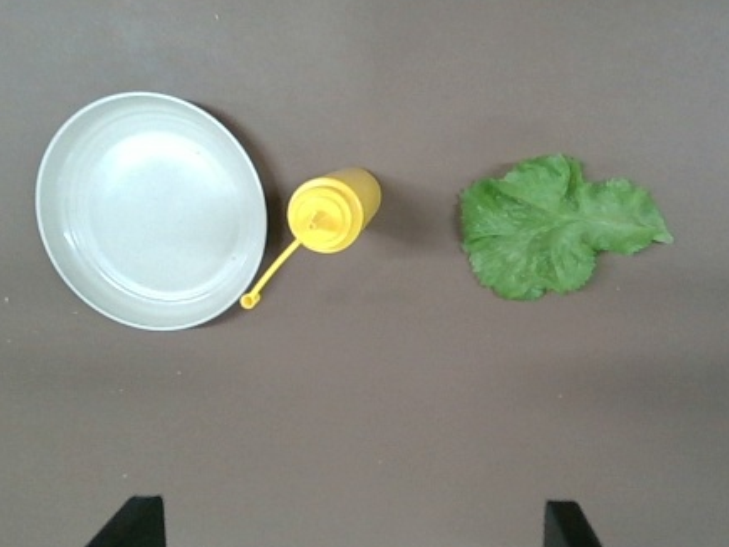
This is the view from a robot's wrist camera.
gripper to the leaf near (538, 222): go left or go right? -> right
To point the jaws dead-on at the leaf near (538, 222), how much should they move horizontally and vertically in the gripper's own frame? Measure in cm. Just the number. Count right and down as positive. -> 12.4, -6.4
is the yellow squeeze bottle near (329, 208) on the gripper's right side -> nope
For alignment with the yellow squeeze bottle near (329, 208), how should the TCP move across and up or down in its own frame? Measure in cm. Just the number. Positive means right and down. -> -3.2, -7.5
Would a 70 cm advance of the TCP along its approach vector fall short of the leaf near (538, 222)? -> nope
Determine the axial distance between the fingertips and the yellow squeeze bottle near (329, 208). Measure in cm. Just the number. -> 24.2
